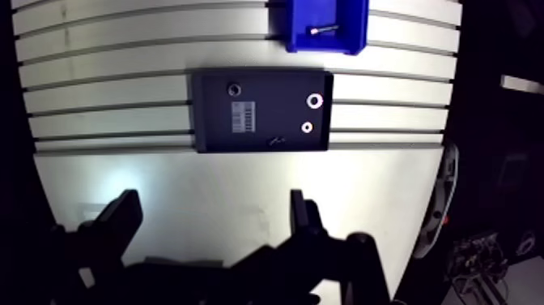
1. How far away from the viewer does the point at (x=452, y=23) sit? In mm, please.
roughly 431 millimeters
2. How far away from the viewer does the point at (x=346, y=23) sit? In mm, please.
roughly 415 millimeters
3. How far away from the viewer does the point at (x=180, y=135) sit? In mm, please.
roughly 500 millimeters
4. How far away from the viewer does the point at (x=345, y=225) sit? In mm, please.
roughly 590 millimeters
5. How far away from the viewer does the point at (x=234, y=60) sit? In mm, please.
roughly 451 millimeters
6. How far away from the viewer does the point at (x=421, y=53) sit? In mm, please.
roughly 457 millimeters
